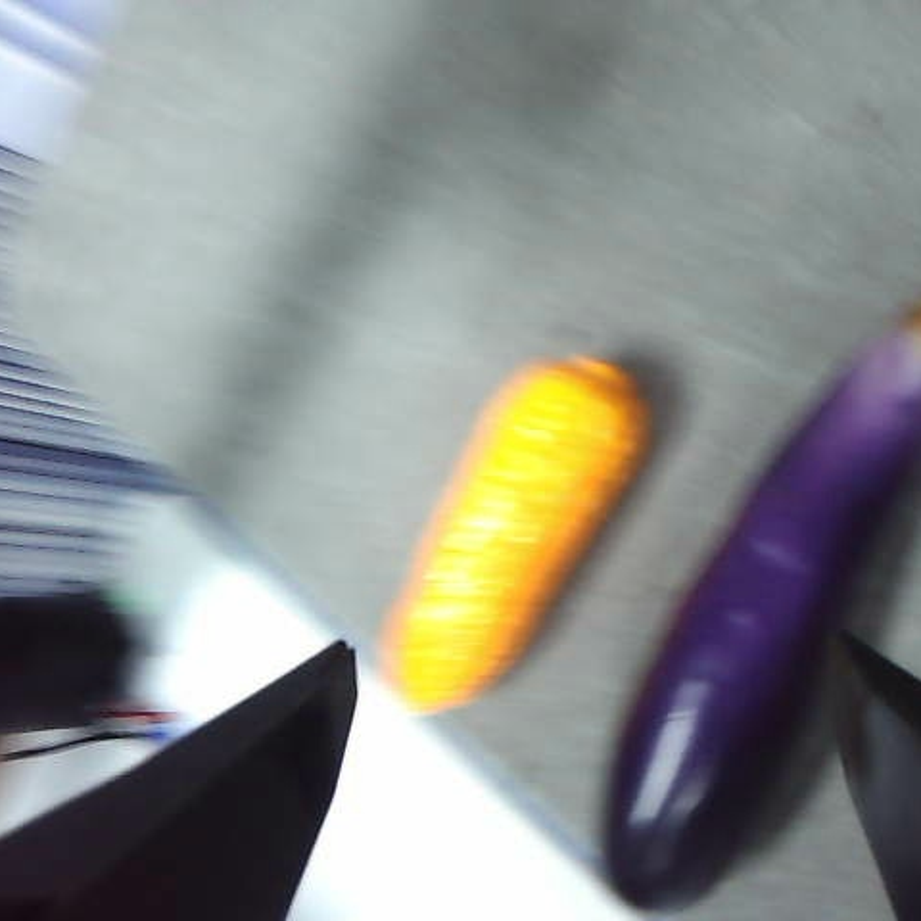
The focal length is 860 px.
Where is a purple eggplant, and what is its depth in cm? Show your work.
Position in the image: (722, 695)
Edge pixels: (727, 535), (843, 595)
Apparent size = √((843 - 727)² + (595 - 535)²) = 131 px
Actual size ≈ 3.4 cm
Depth = focal length × actual size / apparent size = 860 × 3.4 / 131 = 22.3 cm
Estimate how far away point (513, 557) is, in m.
0.276
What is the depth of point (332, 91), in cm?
42.2
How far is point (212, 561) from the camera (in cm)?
40.8
